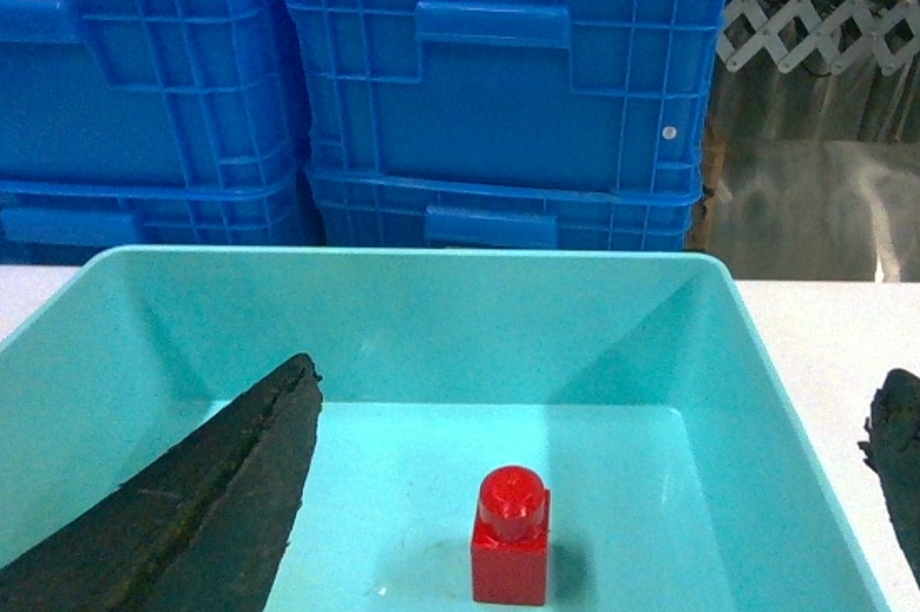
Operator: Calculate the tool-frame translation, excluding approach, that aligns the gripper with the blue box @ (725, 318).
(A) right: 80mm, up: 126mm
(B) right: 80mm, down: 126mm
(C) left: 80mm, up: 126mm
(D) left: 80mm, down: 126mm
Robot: (B)
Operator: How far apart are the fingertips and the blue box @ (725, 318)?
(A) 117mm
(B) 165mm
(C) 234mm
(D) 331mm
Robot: (C)
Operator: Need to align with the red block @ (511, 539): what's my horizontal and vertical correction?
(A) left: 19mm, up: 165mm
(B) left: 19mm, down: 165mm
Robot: (B)
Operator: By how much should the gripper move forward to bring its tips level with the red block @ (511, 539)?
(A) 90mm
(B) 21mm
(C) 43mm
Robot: (A)
